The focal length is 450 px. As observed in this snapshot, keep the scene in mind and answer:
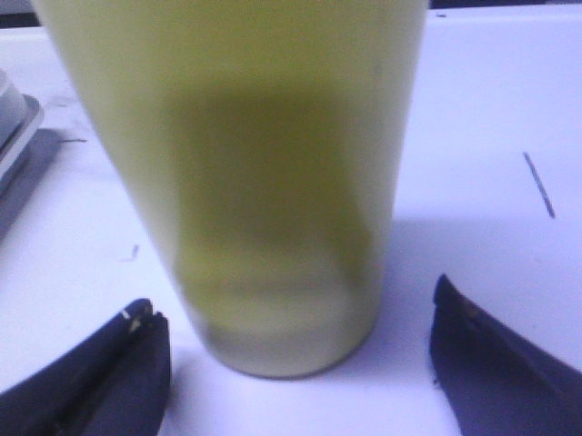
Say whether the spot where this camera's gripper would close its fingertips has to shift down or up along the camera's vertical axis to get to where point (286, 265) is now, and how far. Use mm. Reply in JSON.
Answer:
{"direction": "up", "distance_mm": 20}

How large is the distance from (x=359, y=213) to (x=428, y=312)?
0.067 meters

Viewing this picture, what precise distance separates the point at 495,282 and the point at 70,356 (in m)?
0.126

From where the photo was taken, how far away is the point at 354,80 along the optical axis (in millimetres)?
68

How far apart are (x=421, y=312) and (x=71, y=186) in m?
0.155

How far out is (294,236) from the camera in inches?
3.39

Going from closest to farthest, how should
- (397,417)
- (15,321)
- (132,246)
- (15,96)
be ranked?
(397,417), (15,321), (132,246), (15,96)

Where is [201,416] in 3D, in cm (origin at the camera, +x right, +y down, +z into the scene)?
(-2.4, 5.8, 12.4)

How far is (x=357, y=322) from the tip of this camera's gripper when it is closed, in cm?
1.7

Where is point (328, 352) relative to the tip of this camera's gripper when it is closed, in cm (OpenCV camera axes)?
(0.8, 0.8, 0.7)

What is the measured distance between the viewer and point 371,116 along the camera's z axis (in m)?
0.076

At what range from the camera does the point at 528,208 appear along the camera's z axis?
0.562 feet

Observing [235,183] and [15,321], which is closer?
[235,183]

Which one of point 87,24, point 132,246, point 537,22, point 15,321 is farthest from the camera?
point 537,22

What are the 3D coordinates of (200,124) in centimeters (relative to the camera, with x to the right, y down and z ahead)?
(-1.3, -1.3, 6.8)

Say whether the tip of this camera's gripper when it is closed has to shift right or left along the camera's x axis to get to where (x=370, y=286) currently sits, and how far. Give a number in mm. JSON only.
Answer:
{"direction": "right", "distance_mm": 19}

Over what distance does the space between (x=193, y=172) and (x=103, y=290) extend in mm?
101

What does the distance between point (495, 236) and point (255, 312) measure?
0.100 meters

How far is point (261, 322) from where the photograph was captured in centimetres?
11.0

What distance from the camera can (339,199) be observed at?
8.4cm

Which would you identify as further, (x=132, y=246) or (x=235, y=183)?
(x=132, y=246)

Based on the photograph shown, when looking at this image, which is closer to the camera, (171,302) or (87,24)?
(87,24)

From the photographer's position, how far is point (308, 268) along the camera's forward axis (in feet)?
0.309

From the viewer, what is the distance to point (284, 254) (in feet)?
0.297

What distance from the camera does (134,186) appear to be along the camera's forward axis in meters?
0.087

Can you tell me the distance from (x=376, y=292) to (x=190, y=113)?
8.2 centimetres

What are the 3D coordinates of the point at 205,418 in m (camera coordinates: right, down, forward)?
(-0.023, 0.058, 0.124)
